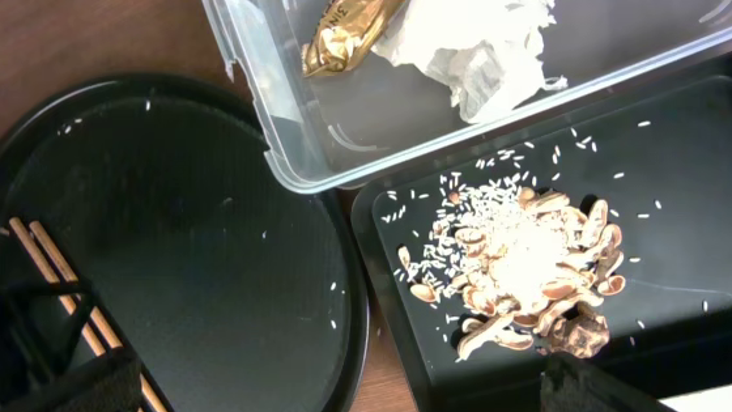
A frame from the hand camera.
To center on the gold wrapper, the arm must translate right.
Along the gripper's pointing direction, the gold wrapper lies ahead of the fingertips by 24.1cm.
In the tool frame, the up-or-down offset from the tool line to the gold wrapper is 8.4cm up.
